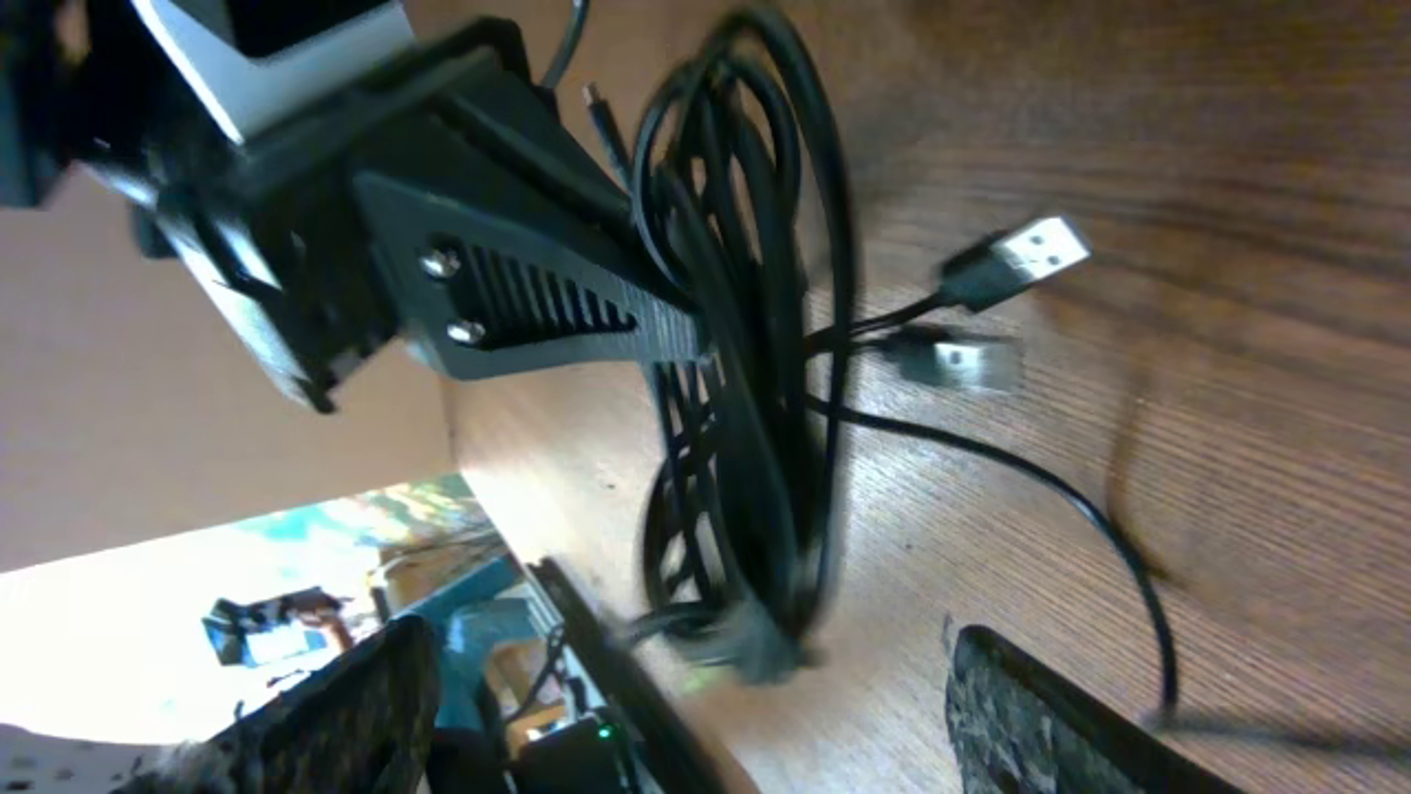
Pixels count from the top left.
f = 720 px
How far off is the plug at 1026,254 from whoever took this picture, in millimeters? 183 millimeters
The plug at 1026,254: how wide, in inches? 0.6 inches
